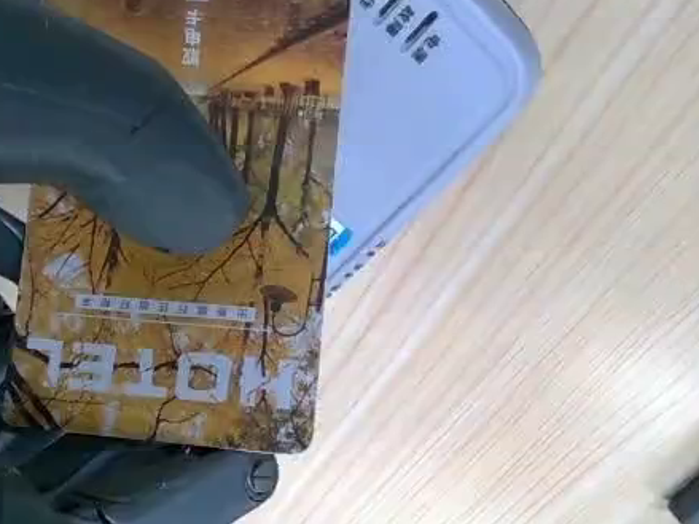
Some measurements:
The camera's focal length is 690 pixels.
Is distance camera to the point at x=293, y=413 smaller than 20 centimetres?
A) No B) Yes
B
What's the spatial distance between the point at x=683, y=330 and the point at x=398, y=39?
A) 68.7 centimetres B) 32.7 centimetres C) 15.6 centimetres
C
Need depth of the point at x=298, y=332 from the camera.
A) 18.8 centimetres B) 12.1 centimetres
B
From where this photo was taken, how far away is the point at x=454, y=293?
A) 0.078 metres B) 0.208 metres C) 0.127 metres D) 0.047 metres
B
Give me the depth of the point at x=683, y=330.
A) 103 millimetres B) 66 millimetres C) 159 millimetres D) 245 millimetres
D
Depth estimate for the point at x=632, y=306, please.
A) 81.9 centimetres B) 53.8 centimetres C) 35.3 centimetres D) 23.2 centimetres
D
